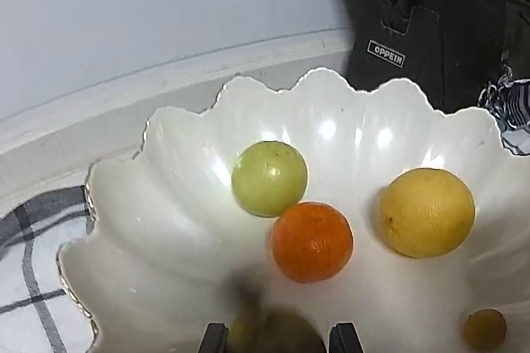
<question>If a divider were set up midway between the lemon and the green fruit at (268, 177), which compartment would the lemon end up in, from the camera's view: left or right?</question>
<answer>right</answer>
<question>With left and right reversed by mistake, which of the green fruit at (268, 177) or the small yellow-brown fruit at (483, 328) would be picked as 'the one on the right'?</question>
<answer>the green fruit</answer>
